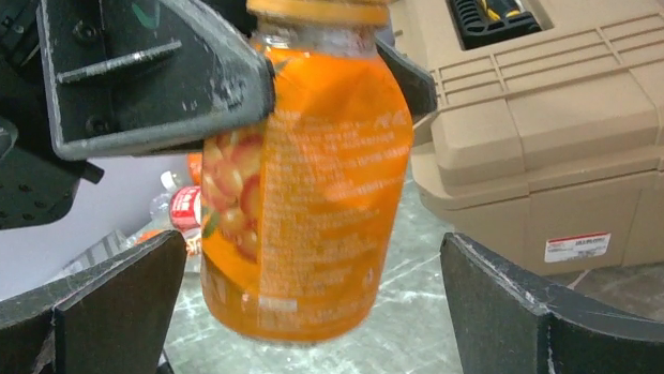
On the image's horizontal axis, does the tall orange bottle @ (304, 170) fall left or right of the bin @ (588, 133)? left
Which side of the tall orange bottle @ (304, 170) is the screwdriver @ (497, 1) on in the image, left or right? right
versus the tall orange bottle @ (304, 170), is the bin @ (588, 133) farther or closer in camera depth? farther
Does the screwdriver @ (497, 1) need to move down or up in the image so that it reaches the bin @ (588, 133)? down
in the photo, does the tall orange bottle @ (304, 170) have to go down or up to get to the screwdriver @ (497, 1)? up
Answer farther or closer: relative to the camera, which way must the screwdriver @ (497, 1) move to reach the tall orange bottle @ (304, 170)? closer
